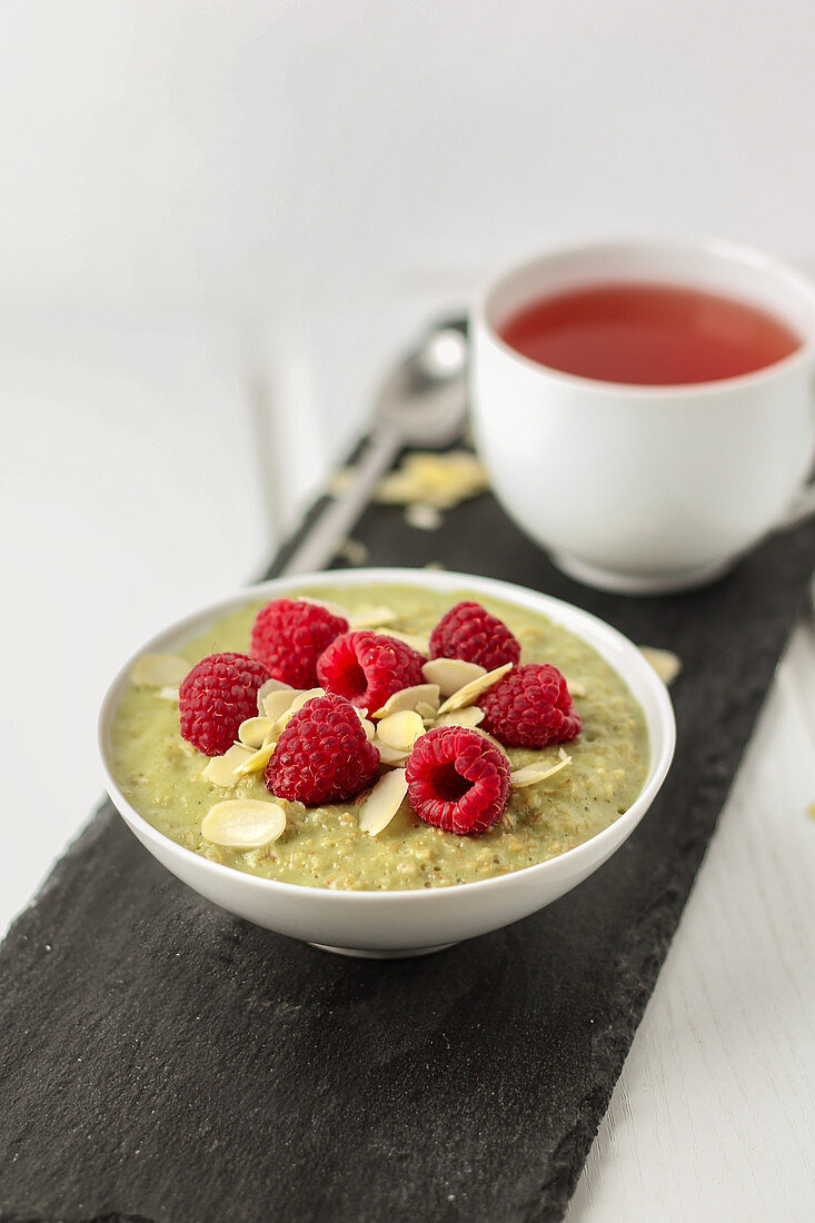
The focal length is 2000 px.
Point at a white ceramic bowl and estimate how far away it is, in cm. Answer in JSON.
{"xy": [413, 906], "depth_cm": 40.4}
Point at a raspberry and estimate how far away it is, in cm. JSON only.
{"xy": [322, 755], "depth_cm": 42.2}
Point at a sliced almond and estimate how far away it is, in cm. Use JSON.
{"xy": [244, 823], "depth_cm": 42.3}
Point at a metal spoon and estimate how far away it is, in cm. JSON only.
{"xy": [397, 427], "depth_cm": 66.3}
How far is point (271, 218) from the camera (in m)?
0.874
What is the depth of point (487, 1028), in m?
0.435
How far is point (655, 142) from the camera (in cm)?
82.1
